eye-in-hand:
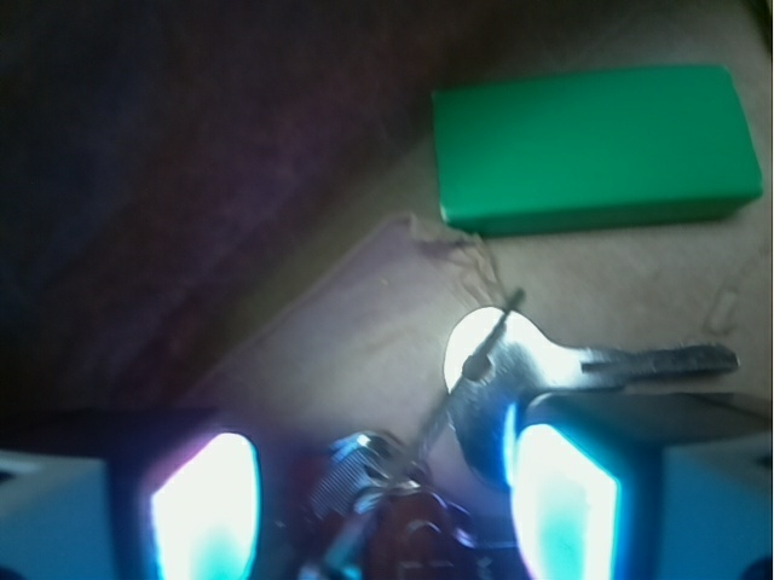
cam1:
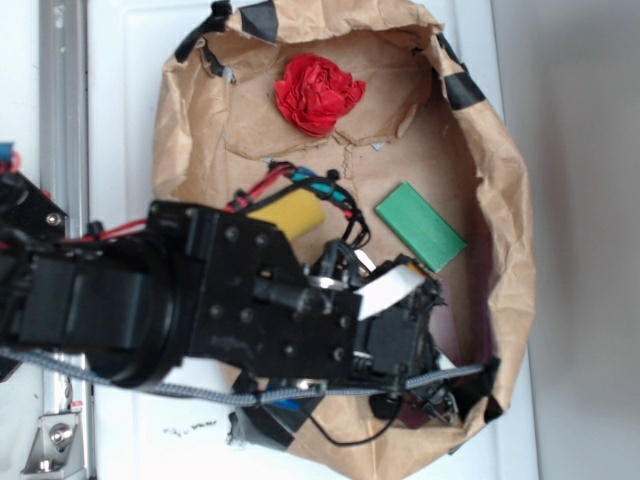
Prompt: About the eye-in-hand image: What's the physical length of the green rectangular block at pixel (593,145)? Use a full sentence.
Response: Measured along its longest side, the green rectangular block at pixel (593,145) is about 0.06 m.

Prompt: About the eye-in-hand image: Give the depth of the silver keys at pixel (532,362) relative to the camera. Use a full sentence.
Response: The silver keys at pixel (532,362) has a depth from the camera of 0.08 m.

